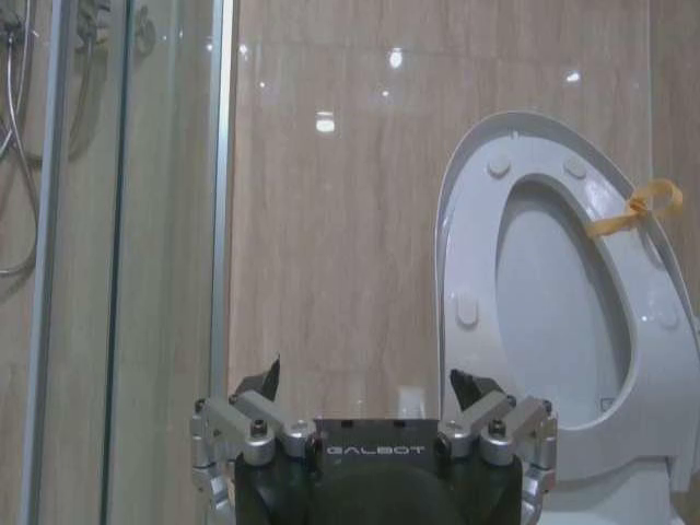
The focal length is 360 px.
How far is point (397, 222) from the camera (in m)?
0.795
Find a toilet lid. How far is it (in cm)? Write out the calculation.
Position in the image: (576, 322)
Endpoints: (438, 299), (688, 299)
Span in the image = 688 - 438 = 250 px
True span ≈ 36.1 cm
Depth = focal length * true span / span in the image = 360 * 36.1 / 250 = 52.0 cm
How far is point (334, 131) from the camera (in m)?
0.823
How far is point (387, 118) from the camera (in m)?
0.834
